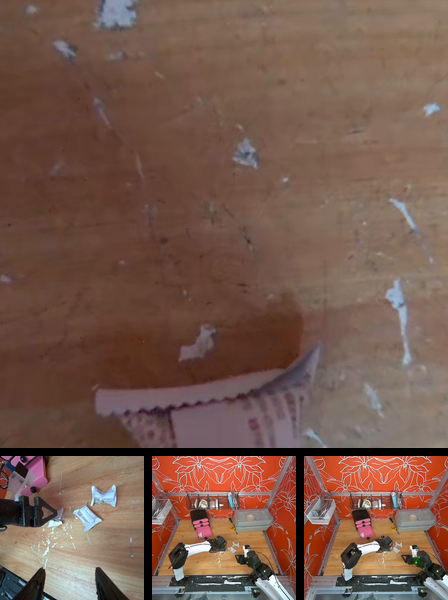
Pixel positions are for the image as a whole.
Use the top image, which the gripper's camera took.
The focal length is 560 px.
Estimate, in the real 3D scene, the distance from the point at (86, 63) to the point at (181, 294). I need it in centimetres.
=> 5.4 centimeters or so.
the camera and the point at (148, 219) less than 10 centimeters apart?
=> No
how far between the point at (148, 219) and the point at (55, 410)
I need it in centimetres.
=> About 4.7 centimeters.
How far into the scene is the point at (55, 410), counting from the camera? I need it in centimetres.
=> It's roughly 12.9 centimeters from the lens.
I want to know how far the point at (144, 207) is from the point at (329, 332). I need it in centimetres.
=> roughly 5.5 centimeters
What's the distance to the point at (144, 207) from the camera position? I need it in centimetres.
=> Its depth is about 13.5 centimeters.
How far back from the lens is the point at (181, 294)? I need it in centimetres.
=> Maybe 13.5 centimeters.
